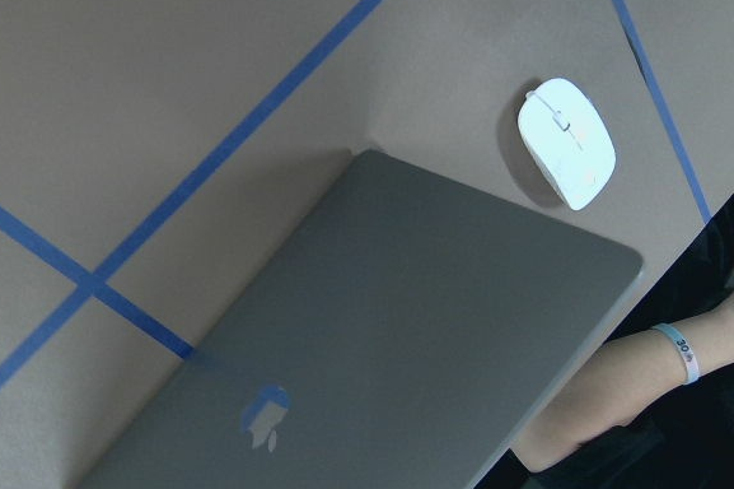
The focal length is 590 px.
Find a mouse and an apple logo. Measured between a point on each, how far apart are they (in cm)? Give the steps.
Mouse: at (565, 136), depth ≈ 43.2 cm
Apple logo: at (269, 408), depth ≈ 30.0 cm
Gap across the image ≈ 25.9 cm
Depth gap = 43.2 - 30.0 = 13.2 cm
Straight-line distance = √(gap across the image² + depth gap²) = √(25.9² + 13.2²) = 29.1 cm
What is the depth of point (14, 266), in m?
0.322
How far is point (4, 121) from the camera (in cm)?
29.9
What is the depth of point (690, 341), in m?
0.610
